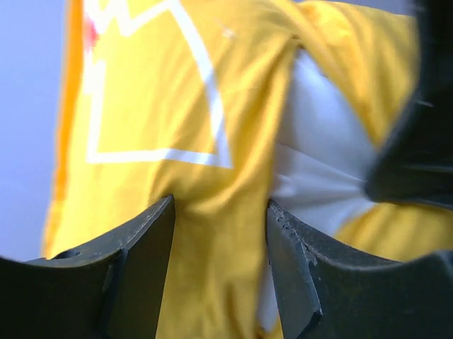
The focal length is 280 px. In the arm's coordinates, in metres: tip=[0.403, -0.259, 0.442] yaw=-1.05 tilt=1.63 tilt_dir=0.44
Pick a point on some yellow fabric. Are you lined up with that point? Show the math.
Yellow fabric: pixel (156, 102)
Where the gripper would land if lowered vertically: (218, 206)
Gap right in the image ≈ 0.016 m, ignoring height (the point only appears left of the landing spot because of the viewpoint)
Gap up in the image ≈ 0.034 m
Image right, in the arm's axes = (cos(yaw), sin(yaw)) = (cos(-1.05), sin(-1.05)) = (0.498, -0.867)
Image up, in the arm's axes = (-sin(yaw), cos(yaw)) = (0.867, 0.498)
Move = gap right × image right + gap up × image up = 0.016 × (0.498, -0.867) + 0.034 × (0.867, 0.498) = (0.037, 0.003) m
New position = tip + move = (0.403, -0.259) + (0.037, 0.003) = (0.440, -0.256) m
Distance to move = √(0.037² + 0.003²) = 0.037 m
Lined up (within 0.02 m)? 0.037 ≥ 0.02, so no
